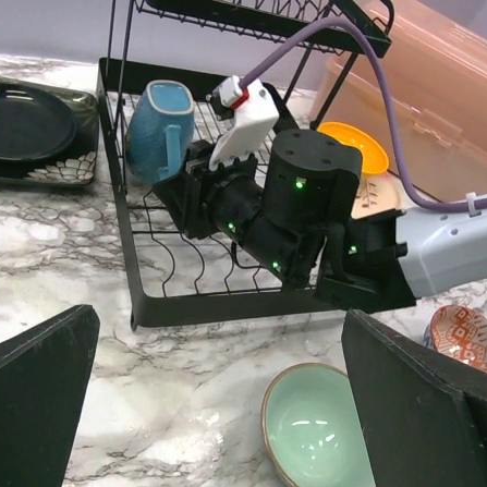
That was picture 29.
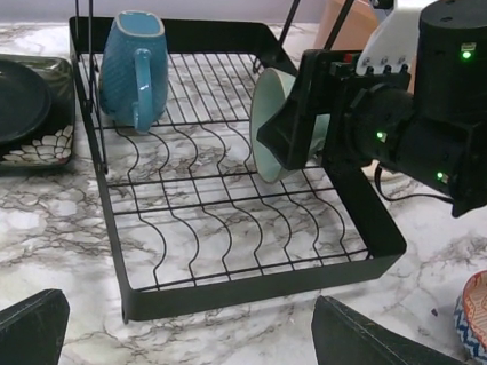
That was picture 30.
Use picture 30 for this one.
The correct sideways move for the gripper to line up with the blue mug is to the left.
